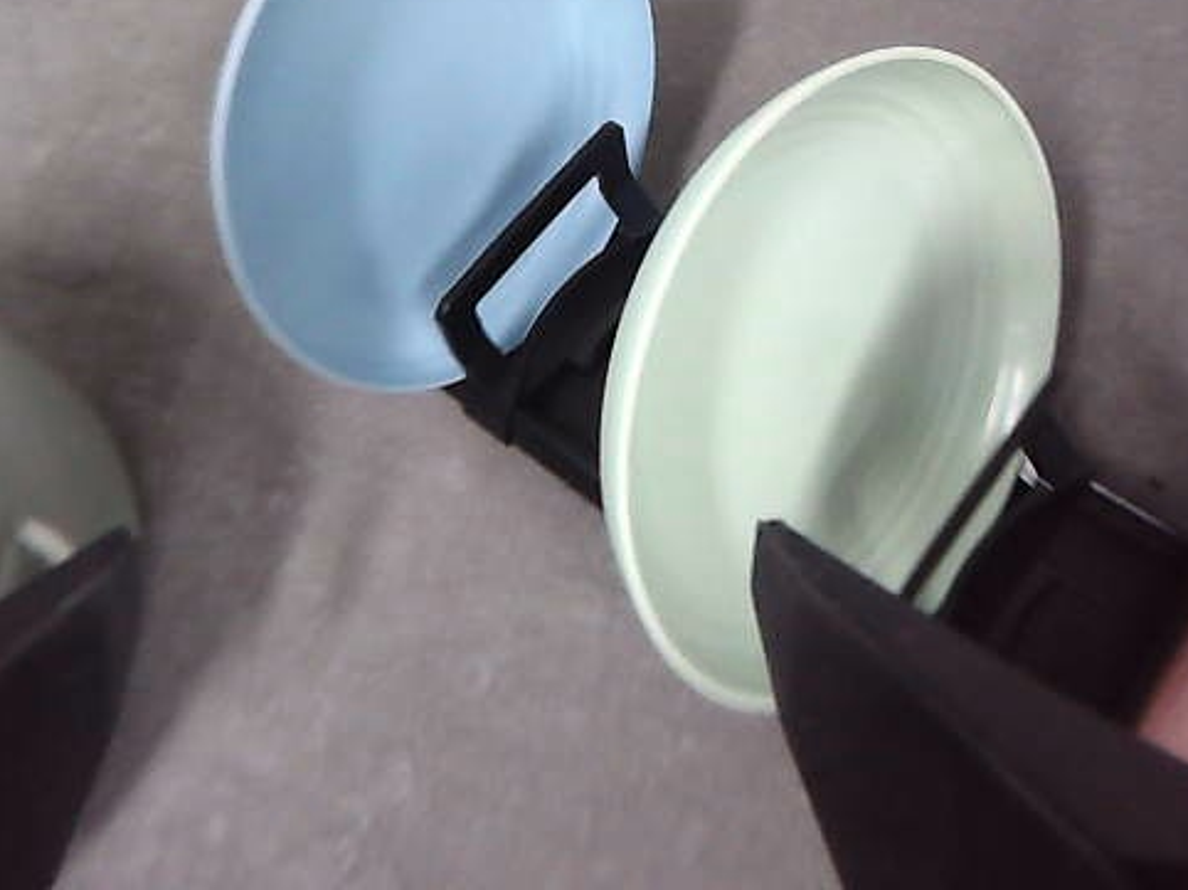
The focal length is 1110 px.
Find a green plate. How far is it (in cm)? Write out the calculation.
Pixel: (834, 346)
Edge pixels: (636, 606), (1003, 89)
Span in pixels = √((1003 − 636)² + (606 − 89)²) = 634 px
Actual span ≈ 19.3 cm
Distance = focal length × actual span ÷ span in pixels = 1110 × 19.3 ÷ 634 = 33.8 cm
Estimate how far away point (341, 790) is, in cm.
40.2
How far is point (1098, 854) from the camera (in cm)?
6.9
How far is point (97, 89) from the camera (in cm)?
60.1
